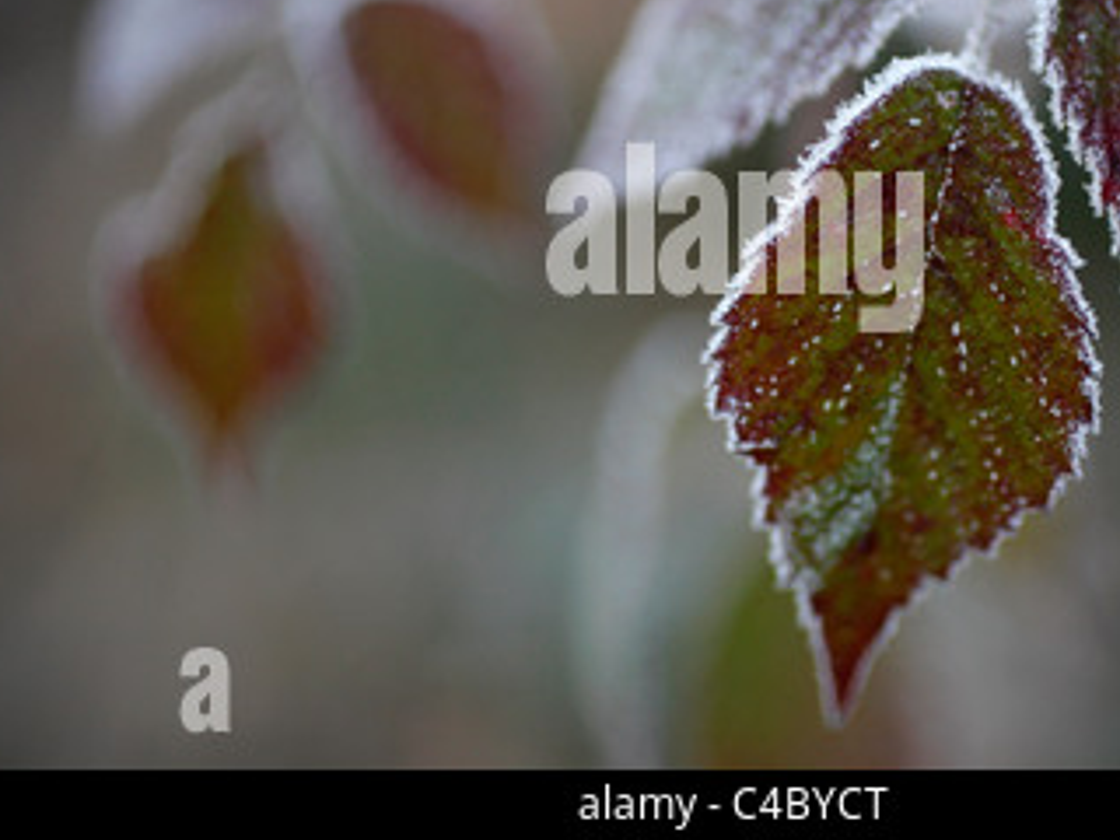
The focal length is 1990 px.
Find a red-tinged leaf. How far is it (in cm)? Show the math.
Pixel: (918, 386)
Edges: (834, 708), (974, 78)
Apparent size = sqrt((974 - 834)**2 + (708 - 78)**2) = 645 px
Actual size ~ 5.3 cm
Depth = focal length * actual size / apparent size = 1990 * 5.3 / 645 = 16.4 cm
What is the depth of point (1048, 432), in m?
0.16
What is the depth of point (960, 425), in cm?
16.3
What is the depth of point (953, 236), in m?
0.17
